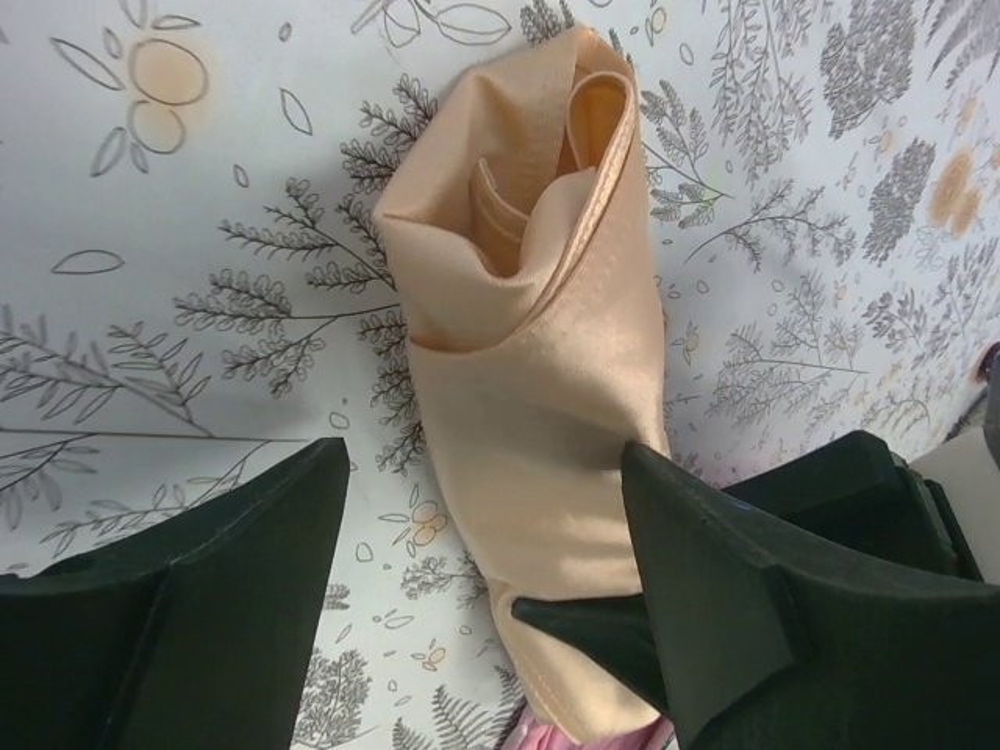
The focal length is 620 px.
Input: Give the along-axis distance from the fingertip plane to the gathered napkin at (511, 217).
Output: about 3.9cm
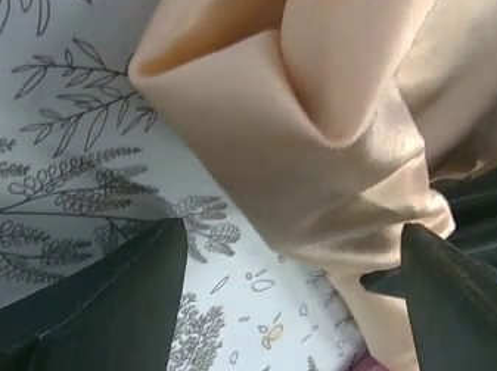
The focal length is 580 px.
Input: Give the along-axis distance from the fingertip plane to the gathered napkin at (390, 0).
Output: about 0.8cm
